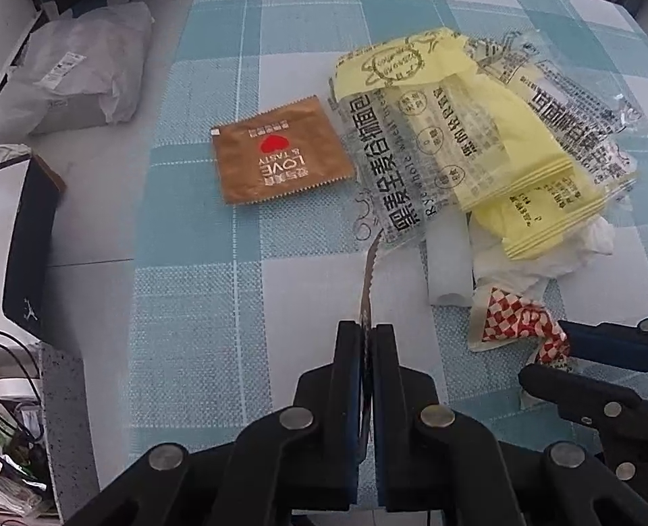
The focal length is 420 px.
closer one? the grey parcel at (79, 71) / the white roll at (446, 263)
the white roll
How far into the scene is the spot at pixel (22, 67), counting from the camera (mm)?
about 677 mm
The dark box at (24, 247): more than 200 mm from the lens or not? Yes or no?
yes
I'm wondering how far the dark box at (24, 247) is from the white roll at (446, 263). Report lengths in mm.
about 529 mm
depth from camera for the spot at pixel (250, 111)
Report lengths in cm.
about 22.6 cm
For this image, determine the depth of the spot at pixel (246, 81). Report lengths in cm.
about 23.5 cm
